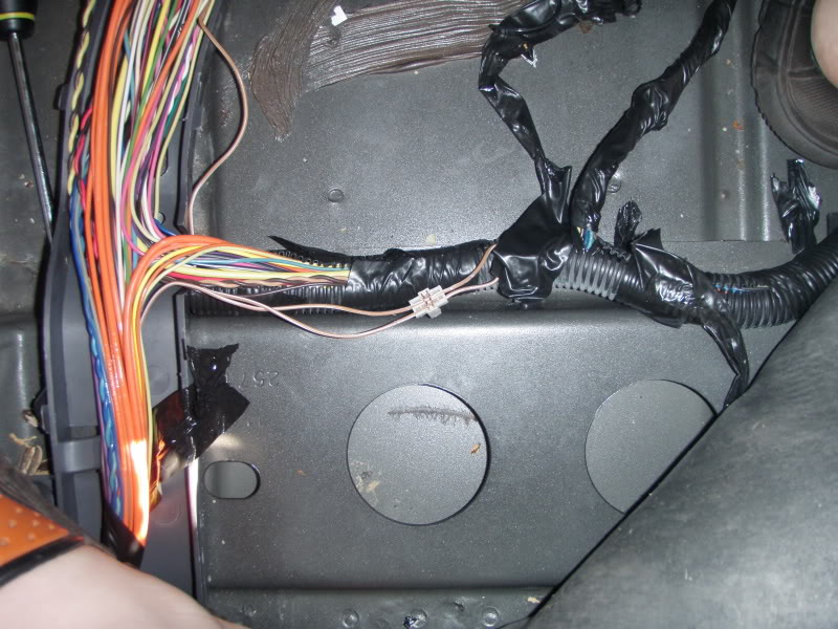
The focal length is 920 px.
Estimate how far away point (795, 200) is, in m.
0.393
